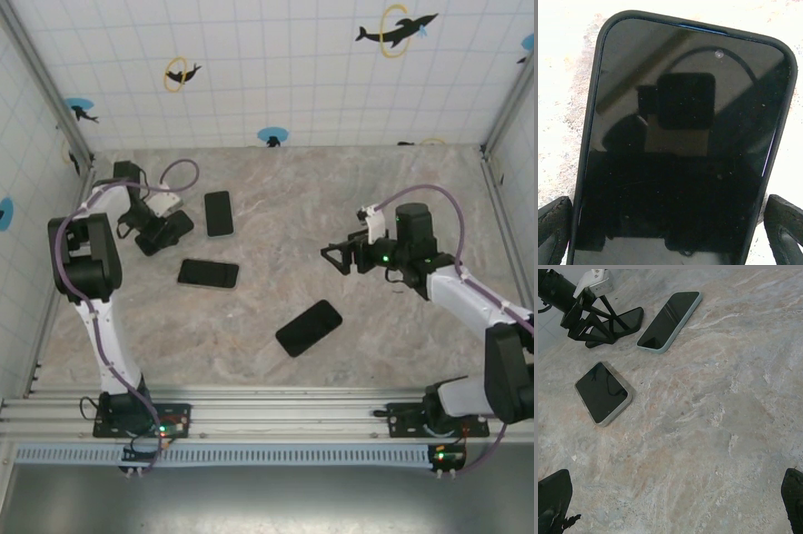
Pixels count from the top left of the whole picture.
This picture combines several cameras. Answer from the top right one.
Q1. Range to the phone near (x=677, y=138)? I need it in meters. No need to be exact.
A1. 0.09

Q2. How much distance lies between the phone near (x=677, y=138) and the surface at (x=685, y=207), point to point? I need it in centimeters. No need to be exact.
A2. 3

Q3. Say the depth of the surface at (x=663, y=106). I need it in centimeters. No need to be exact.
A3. 8

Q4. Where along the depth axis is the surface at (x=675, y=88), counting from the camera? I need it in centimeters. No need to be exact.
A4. 8

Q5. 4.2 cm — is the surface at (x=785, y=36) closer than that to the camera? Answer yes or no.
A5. no

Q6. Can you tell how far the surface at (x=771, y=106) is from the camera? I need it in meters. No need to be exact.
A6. 0.08

